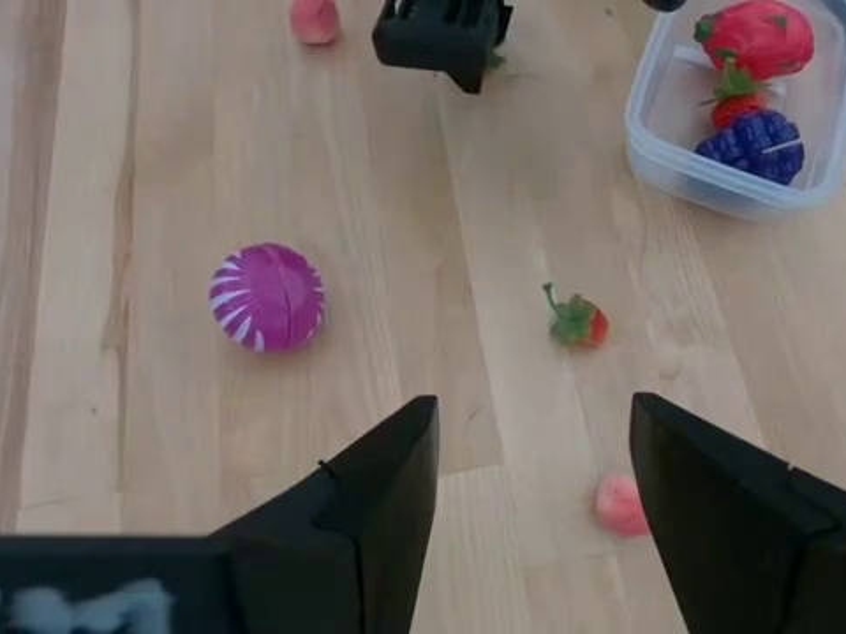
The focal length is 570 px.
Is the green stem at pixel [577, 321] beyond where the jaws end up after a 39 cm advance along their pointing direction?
nope
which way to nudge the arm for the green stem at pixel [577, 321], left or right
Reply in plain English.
To line up with the green stem at pixel [577, 321], the gripper must shift right.
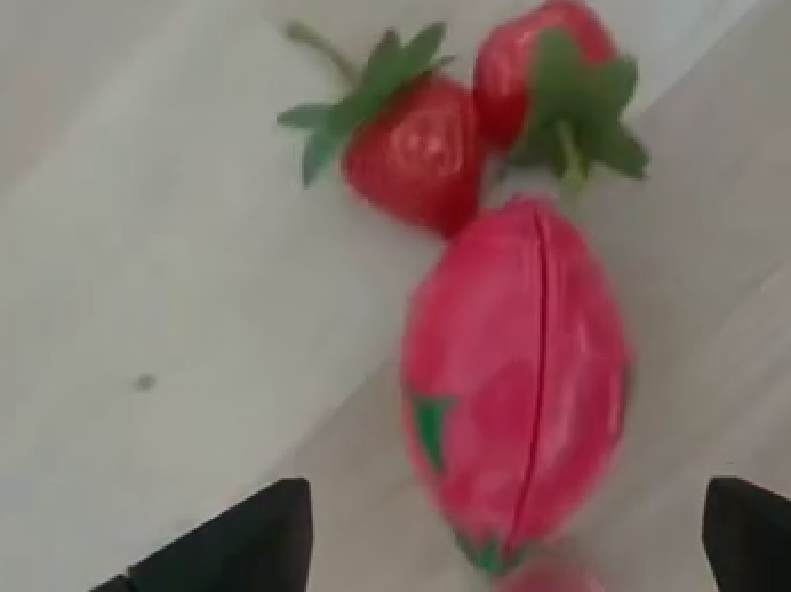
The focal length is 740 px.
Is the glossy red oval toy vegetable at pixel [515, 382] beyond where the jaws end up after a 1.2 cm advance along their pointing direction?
yep
